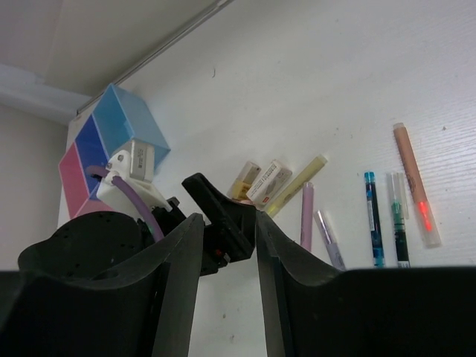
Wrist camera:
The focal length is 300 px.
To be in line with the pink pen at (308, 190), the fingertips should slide 8.4 cm to the right.
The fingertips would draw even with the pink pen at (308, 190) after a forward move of 12.5 cm.
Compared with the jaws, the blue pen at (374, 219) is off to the right.
